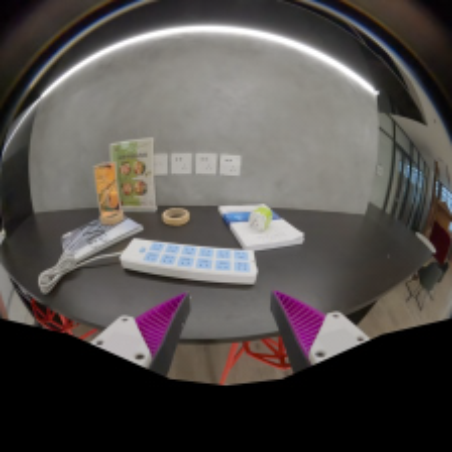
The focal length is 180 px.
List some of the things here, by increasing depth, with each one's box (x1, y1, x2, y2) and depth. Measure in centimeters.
- white power strip: [119, 238, 258, 285]; 38.0 cm
- grey printed booklet: [63, 218, 143, 262]; 46.8 cm
- orange menu stand: [95, 161, 125, 224]; 48.9 cm
- white paper stack: [218, 204, 305, 250]; 54.6 cm
- tan tape roll: [161, 208, 190, 226]; 66.4 cm
- white wall socket: [153, 153, 167, 176]; 66.5 cm
- white wall socket: [172, 153, 192, 174]; 68.1 cm
- white wall socket: [196, 153, 218, 176]; 69.9 cm
- white wall socket: [220, 155, 242, 176]; 71.0 cm

